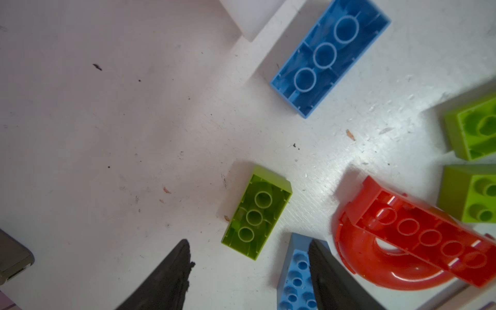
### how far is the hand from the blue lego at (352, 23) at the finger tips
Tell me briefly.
Distance is 13.3 cm.

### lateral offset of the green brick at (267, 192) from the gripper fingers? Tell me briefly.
1.5 cm right, more or less.

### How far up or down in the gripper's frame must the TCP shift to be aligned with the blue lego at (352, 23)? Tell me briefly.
The gripper should go 10.5 cm up.

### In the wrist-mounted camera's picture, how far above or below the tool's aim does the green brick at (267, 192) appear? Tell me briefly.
0.5 cm up.

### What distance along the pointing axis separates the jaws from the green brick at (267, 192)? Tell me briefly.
Estimated 4.2 cm.

